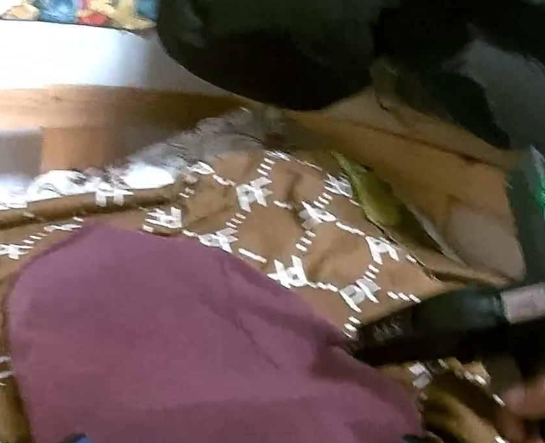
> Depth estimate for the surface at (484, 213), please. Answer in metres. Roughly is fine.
Around 0.57m.
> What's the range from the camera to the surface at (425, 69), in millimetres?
Around 526mm.
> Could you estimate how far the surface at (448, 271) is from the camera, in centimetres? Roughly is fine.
Around 46cm.
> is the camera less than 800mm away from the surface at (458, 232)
Yes.
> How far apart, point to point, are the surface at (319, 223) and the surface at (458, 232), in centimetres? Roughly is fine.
Around 24cm.
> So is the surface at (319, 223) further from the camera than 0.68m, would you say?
No.
